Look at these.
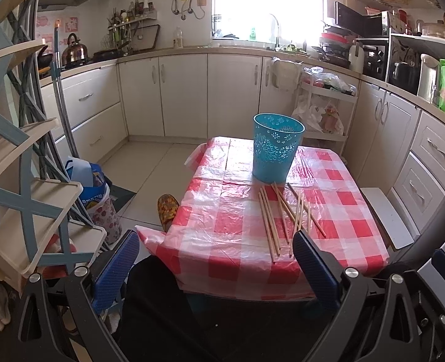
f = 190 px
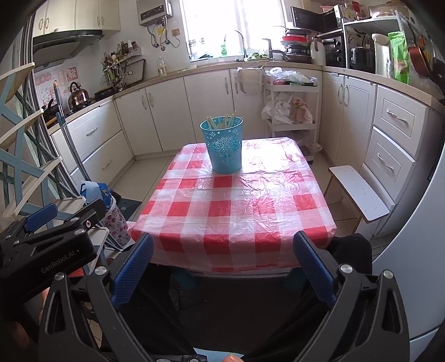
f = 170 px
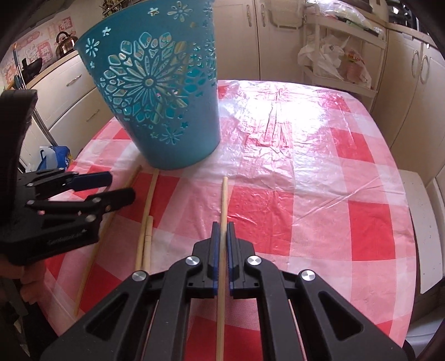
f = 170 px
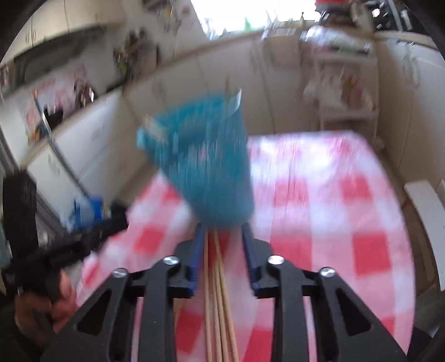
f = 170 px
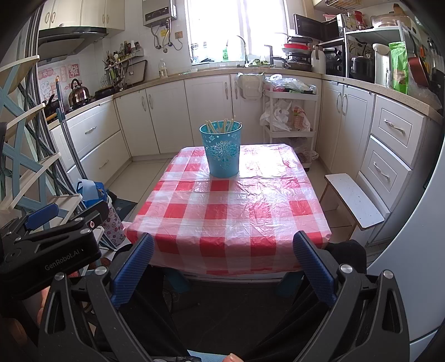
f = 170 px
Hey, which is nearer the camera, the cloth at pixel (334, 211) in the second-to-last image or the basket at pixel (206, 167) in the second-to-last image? the basket
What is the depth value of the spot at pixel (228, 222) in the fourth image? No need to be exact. 235 mm
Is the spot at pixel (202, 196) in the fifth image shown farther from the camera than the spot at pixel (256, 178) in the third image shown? yes
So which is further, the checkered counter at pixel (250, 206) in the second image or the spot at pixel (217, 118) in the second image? the spot at pixel (217, 118) in the second image
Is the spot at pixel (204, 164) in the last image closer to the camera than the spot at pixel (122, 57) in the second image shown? yes
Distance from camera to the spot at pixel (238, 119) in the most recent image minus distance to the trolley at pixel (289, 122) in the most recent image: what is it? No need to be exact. 195 mm
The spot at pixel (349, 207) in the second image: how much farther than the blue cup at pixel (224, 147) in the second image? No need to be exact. 376 mm
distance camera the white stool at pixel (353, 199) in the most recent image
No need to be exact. 629 mm
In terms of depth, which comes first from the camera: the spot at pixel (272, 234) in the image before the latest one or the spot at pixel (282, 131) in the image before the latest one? the spot at pixel (272, 234) in the image before the latest one
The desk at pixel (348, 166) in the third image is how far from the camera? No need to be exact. 148 mm
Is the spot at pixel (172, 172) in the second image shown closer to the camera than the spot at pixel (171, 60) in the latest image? yes
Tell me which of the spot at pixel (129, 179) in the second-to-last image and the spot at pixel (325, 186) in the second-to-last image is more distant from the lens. the spot at pixel (129, 179) in the second-to-last image
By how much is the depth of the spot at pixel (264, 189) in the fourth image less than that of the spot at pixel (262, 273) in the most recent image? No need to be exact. 103 mm
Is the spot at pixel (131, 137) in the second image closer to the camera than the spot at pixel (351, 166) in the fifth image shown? no
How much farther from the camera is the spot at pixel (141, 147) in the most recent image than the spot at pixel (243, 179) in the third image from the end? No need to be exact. 1416 mm
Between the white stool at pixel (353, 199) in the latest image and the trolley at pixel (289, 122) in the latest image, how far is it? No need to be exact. 744 mm
